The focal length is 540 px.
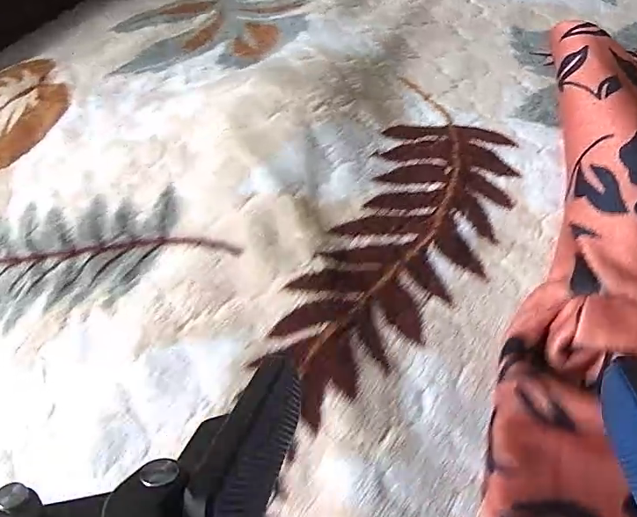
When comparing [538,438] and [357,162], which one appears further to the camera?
[357,162]

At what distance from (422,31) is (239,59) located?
4.18 inches

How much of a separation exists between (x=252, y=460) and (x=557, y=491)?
0.10 meters

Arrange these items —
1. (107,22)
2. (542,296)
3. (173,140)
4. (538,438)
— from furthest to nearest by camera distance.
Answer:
(107,22) → (173,140) → (542,296) → (538,438)

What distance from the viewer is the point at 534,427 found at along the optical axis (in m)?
0.14

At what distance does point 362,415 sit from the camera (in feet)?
0.53

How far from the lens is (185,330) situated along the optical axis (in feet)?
0.61

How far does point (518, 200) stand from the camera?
0.21 meters

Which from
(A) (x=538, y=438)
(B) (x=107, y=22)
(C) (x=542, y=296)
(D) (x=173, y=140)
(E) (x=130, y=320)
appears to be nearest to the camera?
(A) (x=538, y=438)

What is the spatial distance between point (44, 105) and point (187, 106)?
0.368 ft

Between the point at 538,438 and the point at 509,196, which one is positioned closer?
the point at 538,438

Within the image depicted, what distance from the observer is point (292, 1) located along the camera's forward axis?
31.8cm

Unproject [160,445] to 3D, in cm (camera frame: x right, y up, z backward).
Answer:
(-5.4, -6.0, -16.5)

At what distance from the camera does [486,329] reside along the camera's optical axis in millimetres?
179

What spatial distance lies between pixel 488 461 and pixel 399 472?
0.088 ft

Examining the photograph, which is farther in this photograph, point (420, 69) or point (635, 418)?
point (420, 69)

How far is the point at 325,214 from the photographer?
0.21 metres

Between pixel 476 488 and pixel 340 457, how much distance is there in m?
0.04

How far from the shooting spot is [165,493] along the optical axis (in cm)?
7.6

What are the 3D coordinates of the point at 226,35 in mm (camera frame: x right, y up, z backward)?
(-61, 132, -307)

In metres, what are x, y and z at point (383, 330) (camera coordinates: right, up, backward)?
(0.021, -0.024, -0.181)

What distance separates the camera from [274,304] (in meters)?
0.19

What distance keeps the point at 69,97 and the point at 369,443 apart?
10.30 inches
